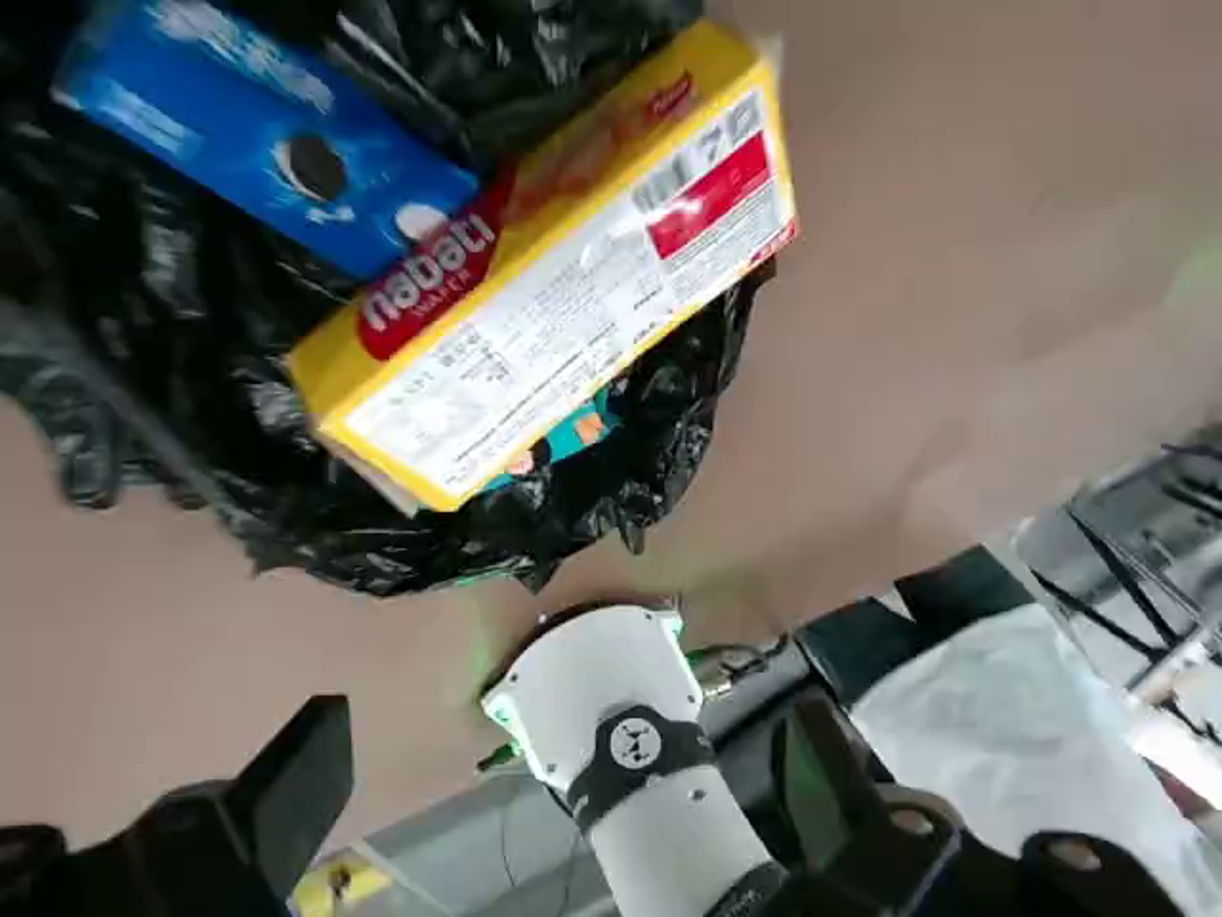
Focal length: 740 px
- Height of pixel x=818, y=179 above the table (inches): 0.0
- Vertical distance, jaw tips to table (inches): 9.6
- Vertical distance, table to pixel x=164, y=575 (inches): 0.0
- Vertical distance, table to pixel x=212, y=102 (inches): 2.6
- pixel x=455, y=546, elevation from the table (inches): 2.1
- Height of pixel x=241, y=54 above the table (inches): 2.6
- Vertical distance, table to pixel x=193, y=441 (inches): 1.6
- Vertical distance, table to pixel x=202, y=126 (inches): 2.5
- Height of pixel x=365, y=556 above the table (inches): 1.8
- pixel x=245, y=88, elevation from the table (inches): 2.6
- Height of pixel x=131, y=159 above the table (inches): 1.0
